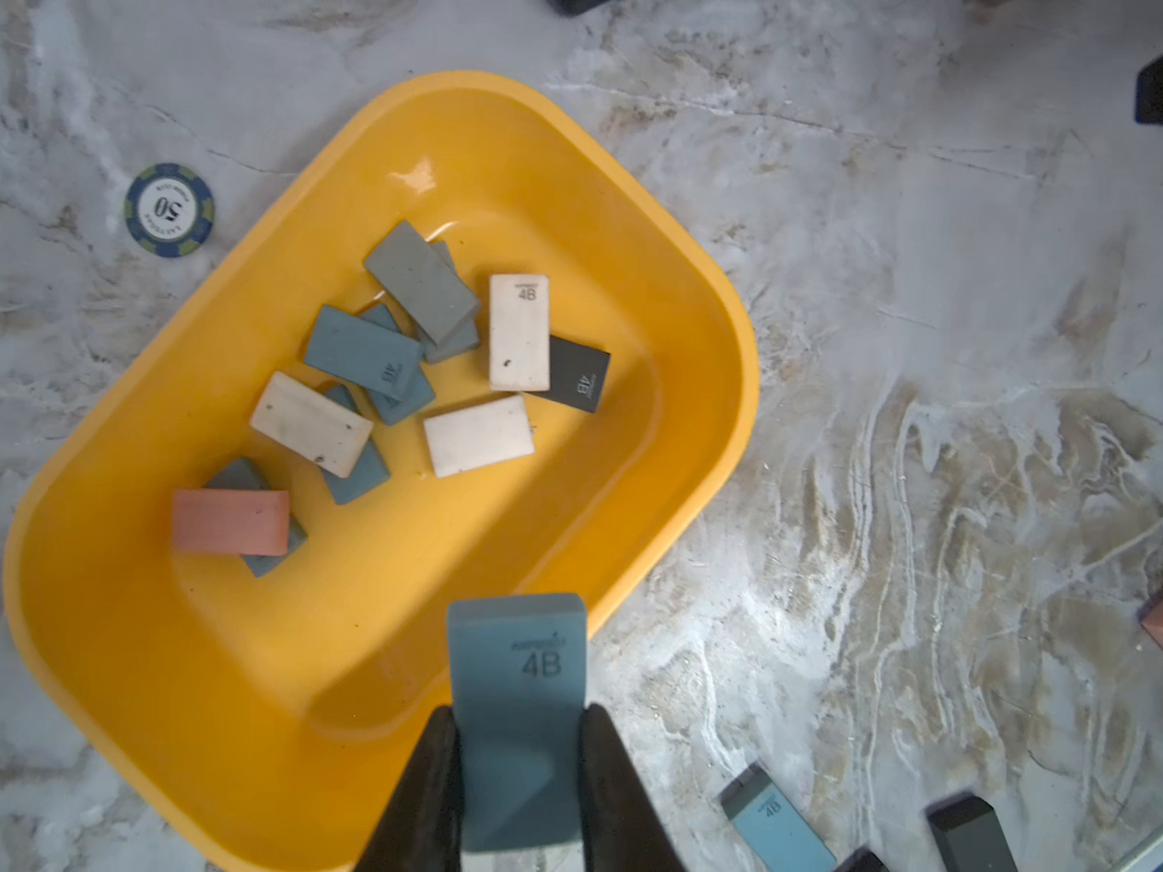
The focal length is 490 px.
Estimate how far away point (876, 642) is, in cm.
22.3
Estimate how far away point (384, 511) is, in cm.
21.9
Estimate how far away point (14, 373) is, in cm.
22.5
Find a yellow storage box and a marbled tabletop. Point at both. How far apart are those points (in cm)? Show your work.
Yellow storage box: at (97, 604), depth ≈ 17.9 cm
Marbled tabletop: at (891, 378), depth ≈ 22.3 cm
Gap across the image ≈ 33.5 cm
Depth gap = 22.3 - 17.9 = 4.4 cm
Total distance = √(gap across the image² + depth gap²) = √(33.5² + 4.4²) = 33.8 cm
